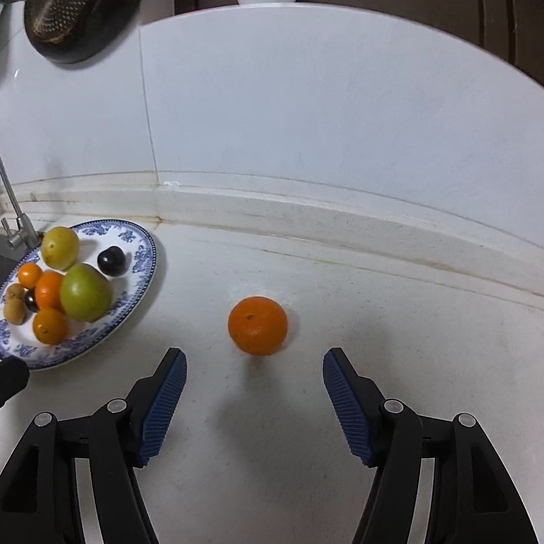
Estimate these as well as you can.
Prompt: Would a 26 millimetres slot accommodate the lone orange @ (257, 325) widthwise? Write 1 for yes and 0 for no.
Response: 0

